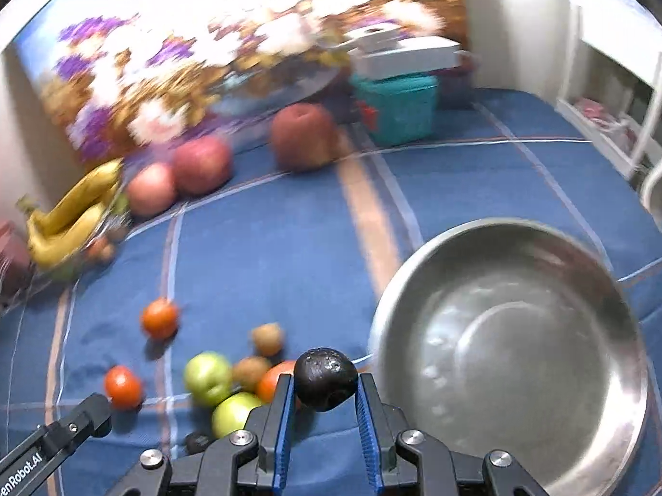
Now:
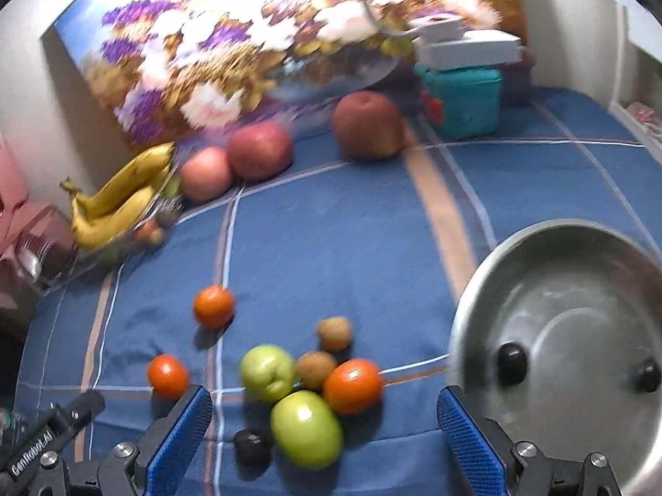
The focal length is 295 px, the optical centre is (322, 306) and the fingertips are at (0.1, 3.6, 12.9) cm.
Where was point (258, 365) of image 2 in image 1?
[199, 372]
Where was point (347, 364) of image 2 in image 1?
[278, 367]
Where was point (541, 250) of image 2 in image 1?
[468, 248]
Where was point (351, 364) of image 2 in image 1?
[281, 367]
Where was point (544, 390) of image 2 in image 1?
[475, 382]
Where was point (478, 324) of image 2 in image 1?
[400, 322]
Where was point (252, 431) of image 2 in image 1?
[200, 433]
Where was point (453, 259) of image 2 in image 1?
[380, 263]
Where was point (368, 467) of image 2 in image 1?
[308, 462]
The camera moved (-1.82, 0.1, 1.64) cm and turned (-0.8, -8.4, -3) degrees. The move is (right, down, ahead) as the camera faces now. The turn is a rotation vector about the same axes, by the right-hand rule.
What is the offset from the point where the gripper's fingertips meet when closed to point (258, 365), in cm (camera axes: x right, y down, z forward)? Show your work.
Match in image 1: (199, 372)
Lens distortion: too large to triangulate
Depth ≈ 18.1 cm
Right of the camera ≈ -4.1 cm
Down from the camera ≈ 3.7 cm
Offset = (right, down, depth) - fingertips = (-4.1, 3.7, 18.1) - (0.1, 3.6, 12.9) = (-4.2, 0.1, 5.2) cm
Between the fingers? no
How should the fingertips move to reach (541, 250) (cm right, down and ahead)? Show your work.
Match in image 1: (468, 248)
Lens distortion: too large to triangulate
Depth ≈ 17.2 cm
Right of the camera ≈ 16.3 cm
Down from the camera ≈ -4.2 cm
Offset = (right, down, depth) - fingertips = (16.3, -4.2, 17.2) - (0.1, 3.6, 12.9) = (16.2, -7.8, 4.3) cm
Between the fingers? no
